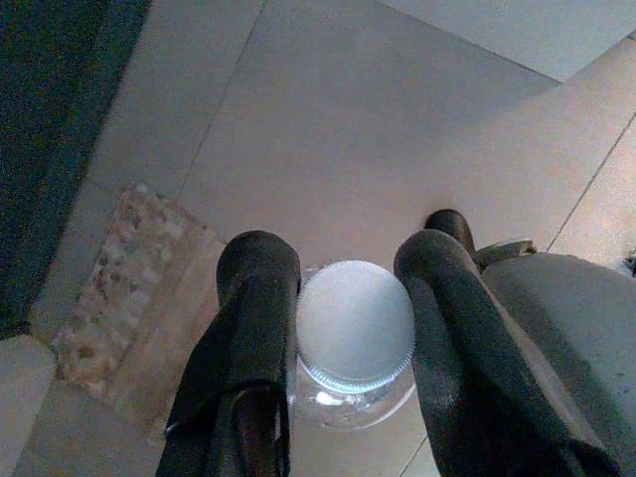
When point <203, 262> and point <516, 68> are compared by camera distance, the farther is point <203, 262>.
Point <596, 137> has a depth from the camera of 594 millimeters.
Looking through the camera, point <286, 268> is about 90 millimeters away.
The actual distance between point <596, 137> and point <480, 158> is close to 168 millimeters.
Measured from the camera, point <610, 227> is 602 millimeters away.
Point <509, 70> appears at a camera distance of 597 millimeters.
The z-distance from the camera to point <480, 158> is 620 millimeters.
